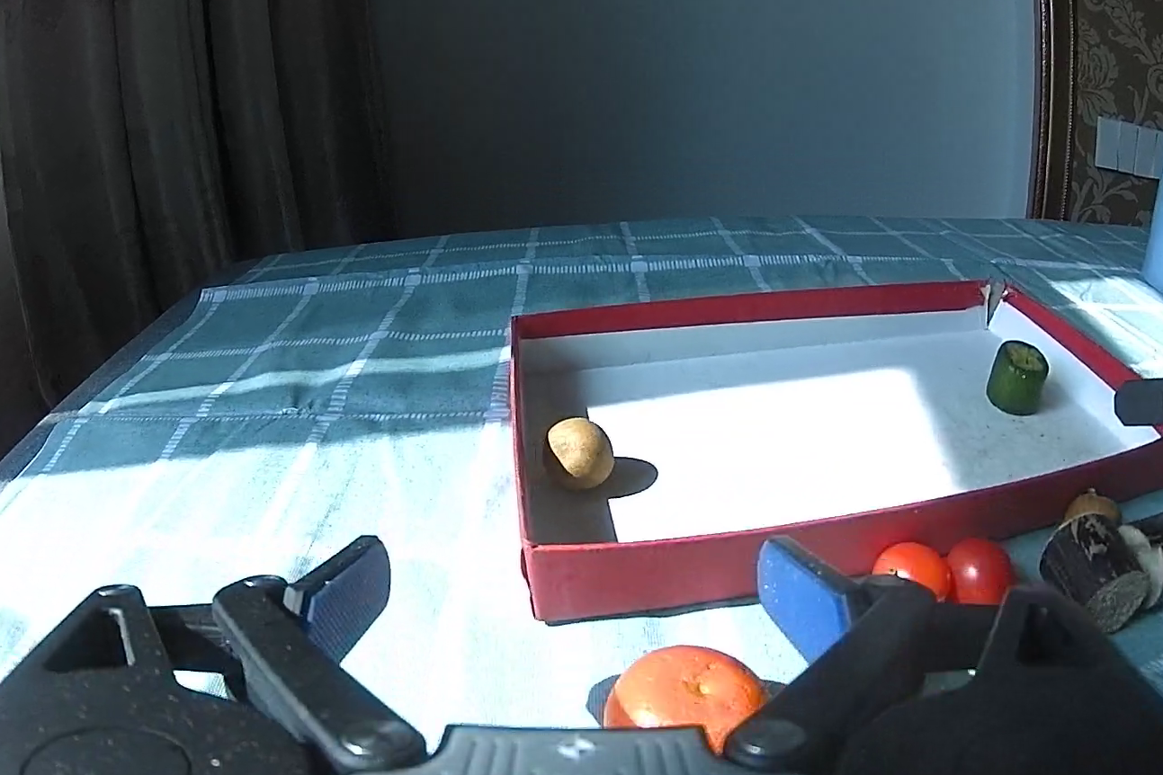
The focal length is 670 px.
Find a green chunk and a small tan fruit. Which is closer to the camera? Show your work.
Green chunk: at (1021, 369), depth ≈ 29.2 cm
Small tan fruit: at (576, 450), depth ≈ 26.1 cm
Comparison: 26.1 < 29.2
Answer: small tan fruit
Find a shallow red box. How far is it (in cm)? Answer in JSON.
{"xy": [836, 418], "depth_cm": 31.2}
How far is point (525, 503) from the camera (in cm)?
21.6
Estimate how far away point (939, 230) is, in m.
0.62
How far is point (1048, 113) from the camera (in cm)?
83.3
